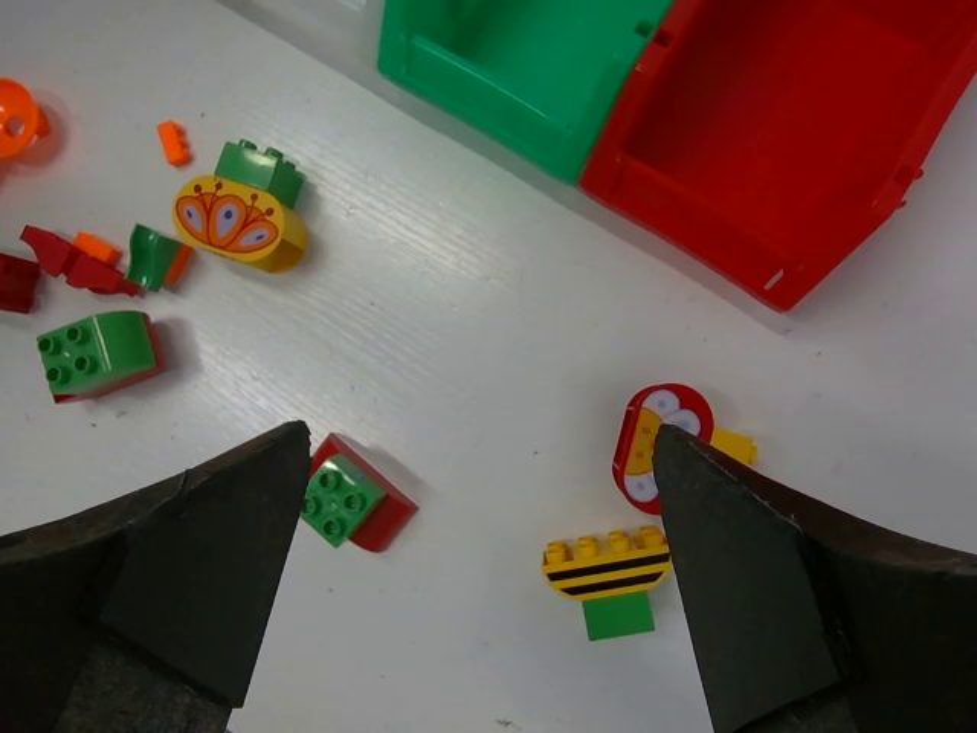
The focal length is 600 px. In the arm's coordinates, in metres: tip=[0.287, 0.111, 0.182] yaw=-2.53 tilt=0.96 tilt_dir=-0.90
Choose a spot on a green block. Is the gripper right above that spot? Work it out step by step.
Green block: pixel (341, 495)
Where the gripper would land: (524, 424)
Error right in the picture ≈ -0.086 m
Error up in the picture ≈ -0.034 m
Picture right, in the arm's axes = (cos(yaw), sin(yaw)) = (cos(-2.53), sin(-2.53)) = (-0.819, -0.574)
Picture up, in the arm's axes = (-sin(yaw), cos(yaw)) = (0.574, -0.819)
Move = error right * picture right + error up * picture up = -0.086 * (-0.819, -0.574) + (-0.034) * (0.574, -0.819) = (0.051, 0.077) m
Target = tip + move = (0.287, 0.111) + (0.051, 0.077) = (0.338, 0.188) m
Length of the move = sqrt(0.051^2 + 0.077^2) = 0.092 m
Lined up (within 0.02 m)? 0.092 >= 0.02, so no
